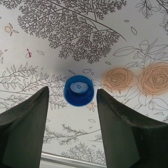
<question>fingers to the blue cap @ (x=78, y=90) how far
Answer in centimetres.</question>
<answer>1.9 cm</answer>
